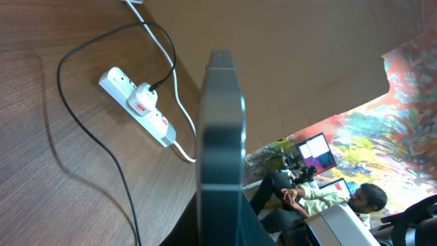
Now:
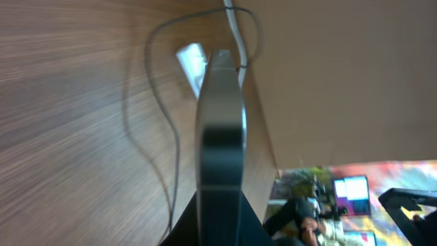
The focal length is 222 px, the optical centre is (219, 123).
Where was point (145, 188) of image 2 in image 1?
[104, 226]
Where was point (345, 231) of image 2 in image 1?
[320, 187]
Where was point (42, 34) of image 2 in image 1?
out of view
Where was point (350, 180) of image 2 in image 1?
[311, 141]
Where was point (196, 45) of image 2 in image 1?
[116, 68]
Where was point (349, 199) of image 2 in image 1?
[314, 157]
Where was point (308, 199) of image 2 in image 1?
[282, 170]
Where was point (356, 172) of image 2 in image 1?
[314, 132]
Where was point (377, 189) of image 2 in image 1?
[335, 141]
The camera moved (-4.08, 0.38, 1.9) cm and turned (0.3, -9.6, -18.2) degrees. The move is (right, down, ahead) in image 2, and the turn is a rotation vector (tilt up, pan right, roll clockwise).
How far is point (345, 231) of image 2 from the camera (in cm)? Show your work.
Match in image 1: (320, 187)
Lens distortion: small
Corrected for the turn = (320, 187) rotated by (-0.3, 9.6, 18.2) degrees = (340, 231)
Disparity in x = 340 − 345 = -5 px, too small to triangulate
Depth by eye ≈ 193.9 cm
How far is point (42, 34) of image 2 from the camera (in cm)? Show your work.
Match in image 1: out of view, so can't triangulate
Depth by eye ≈ 22.6 cm
